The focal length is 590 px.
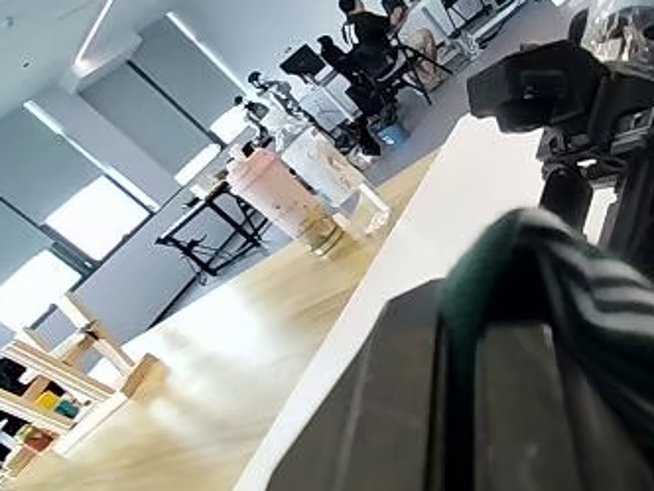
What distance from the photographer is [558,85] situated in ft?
0.717

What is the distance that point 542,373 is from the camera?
0.064 metres

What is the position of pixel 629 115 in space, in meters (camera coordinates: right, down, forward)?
(0.122, -0.053, 0.223)

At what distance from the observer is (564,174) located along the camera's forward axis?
253 mm

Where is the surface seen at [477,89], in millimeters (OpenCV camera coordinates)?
(62, -64, 238)

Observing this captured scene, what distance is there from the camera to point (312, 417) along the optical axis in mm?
69

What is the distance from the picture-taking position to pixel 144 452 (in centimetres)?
88.6

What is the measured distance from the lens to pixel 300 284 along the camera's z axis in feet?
3.017

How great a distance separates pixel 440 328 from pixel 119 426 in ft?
3.658

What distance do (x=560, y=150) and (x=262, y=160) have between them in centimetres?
66.5

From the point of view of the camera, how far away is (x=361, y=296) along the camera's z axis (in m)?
0.669

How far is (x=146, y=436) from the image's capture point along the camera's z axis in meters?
0.936

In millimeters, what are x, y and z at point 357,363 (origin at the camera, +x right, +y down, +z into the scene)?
(4, 14, 72)

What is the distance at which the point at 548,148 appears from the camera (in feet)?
0.818
